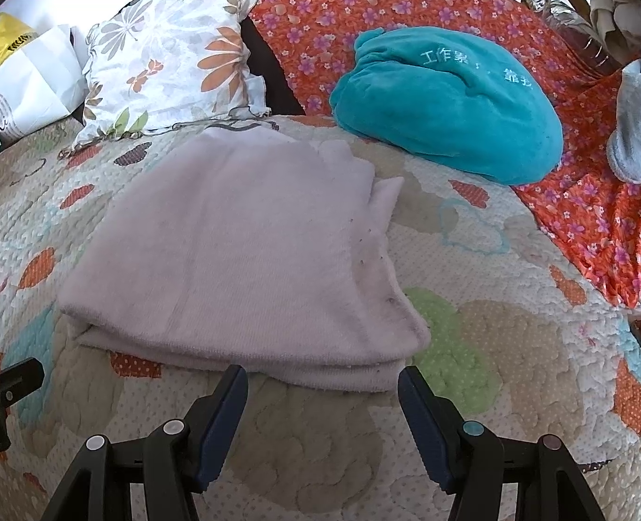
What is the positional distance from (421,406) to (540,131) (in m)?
0.423

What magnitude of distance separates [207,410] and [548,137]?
1.595 feet

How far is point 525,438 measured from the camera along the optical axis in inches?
4.39

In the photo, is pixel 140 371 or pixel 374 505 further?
pixel 140 371

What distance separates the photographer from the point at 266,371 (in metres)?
0.131

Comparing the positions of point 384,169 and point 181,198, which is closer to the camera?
point 181,198

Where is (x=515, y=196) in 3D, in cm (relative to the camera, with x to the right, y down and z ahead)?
(28.7, -10.4, 35.1)

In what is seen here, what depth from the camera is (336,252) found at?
155mm

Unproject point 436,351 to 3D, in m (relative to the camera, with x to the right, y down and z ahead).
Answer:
(0.071, 0.054, 0.159)

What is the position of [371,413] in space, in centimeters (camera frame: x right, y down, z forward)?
(2.5, 7.4, 12.6)

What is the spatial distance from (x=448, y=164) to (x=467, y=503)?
404 mm

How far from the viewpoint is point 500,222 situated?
0.289 meters

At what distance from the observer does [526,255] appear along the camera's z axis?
0.249 meters

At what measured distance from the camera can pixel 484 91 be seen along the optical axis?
294mm

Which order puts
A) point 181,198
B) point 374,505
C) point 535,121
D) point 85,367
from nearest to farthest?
point 374,505, point 85,367, point 181,198, point 535,121

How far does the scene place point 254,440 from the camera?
11.2 centimetres

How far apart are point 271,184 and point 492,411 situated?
0.213m

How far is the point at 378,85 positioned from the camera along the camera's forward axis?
1.117 ft

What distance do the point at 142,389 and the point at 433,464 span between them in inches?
5.60

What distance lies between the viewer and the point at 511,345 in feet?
0.536

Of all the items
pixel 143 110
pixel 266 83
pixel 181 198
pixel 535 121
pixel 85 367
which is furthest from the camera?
pixel 266 83

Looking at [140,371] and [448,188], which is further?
[448,188]

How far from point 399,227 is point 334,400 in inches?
6.79
